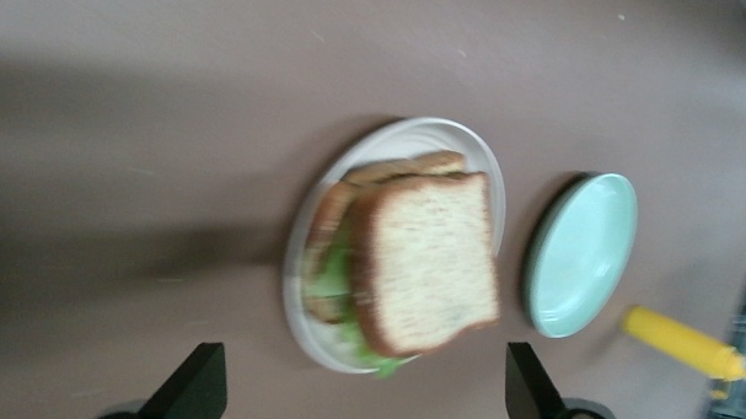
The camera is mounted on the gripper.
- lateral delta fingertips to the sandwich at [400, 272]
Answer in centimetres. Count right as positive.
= +1.1
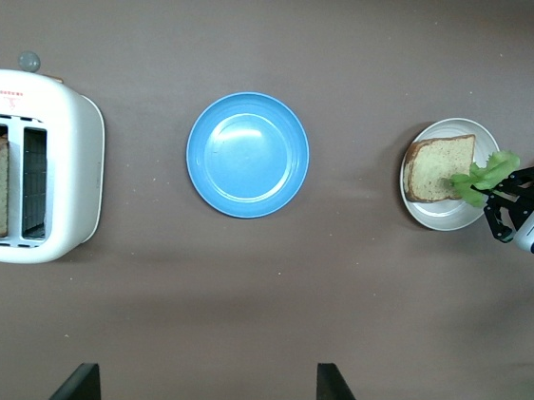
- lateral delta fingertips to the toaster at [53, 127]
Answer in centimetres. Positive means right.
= -19.5
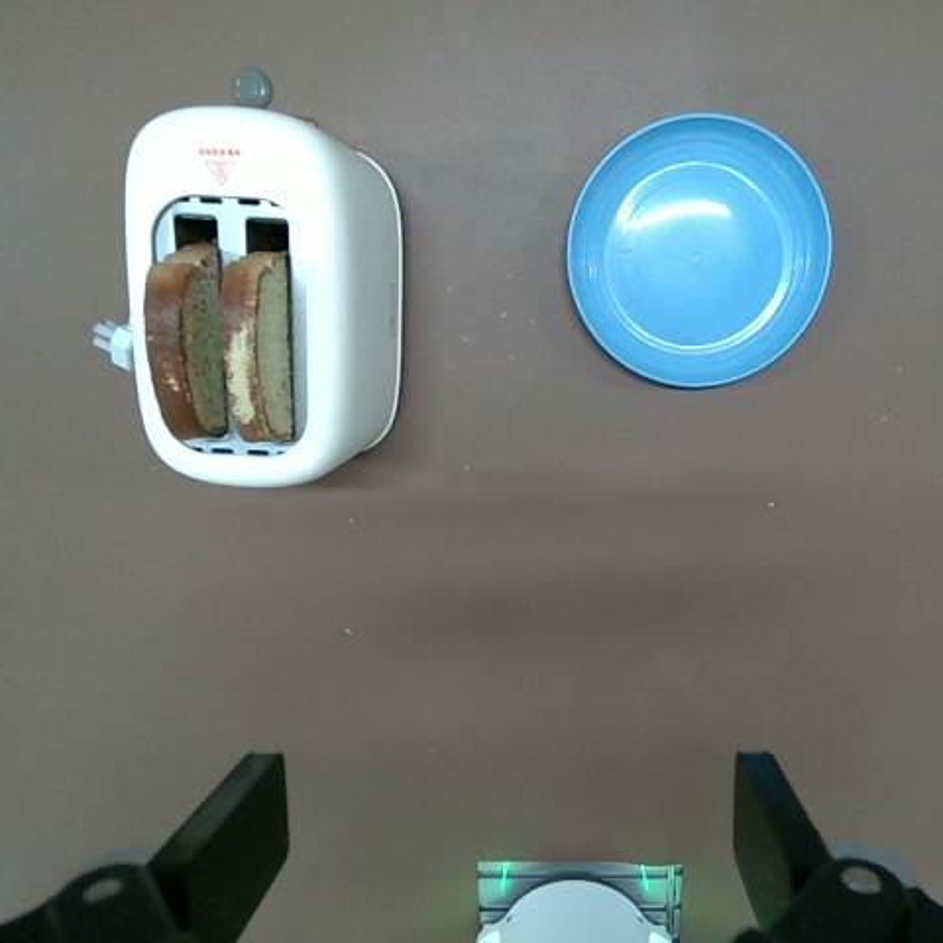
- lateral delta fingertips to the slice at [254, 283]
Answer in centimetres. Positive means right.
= -15.1
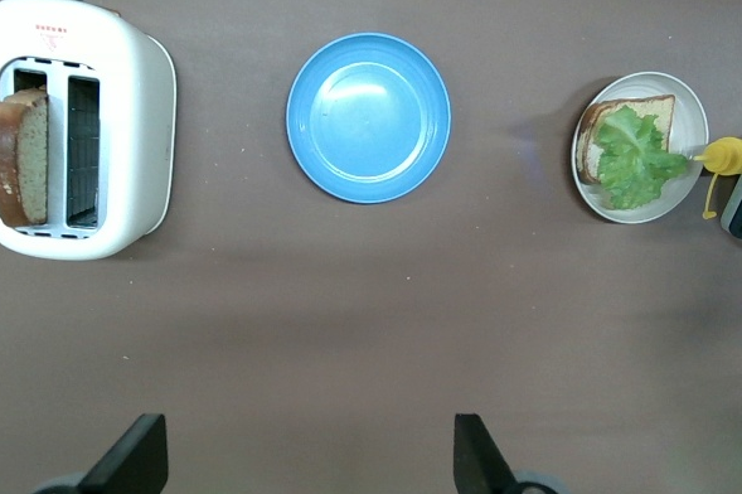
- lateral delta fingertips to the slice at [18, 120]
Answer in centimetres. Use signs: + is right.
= -23.3
